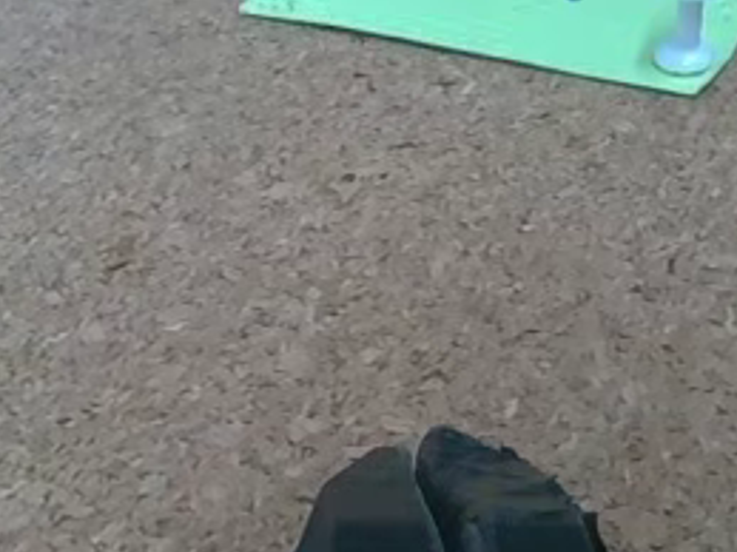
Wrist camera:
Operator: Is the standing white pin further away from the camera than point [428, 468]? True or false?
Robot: True
